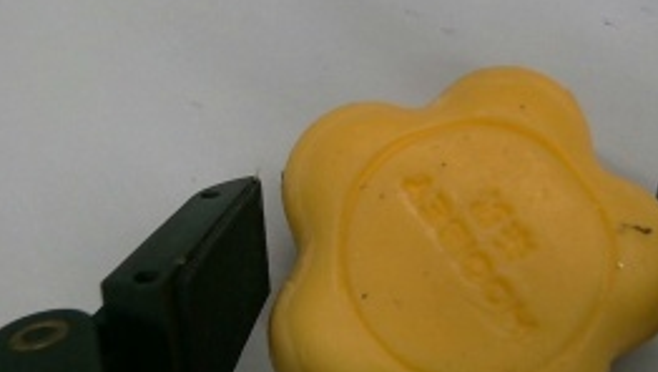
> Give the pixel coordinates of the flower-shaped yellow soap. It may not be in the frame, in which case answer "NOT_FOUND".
475,267
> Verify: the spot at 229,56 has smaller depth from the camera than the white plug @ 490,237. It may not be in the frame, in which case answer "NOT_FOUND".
NOT_FOUND
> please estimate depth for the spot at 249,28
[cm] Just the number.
13.3
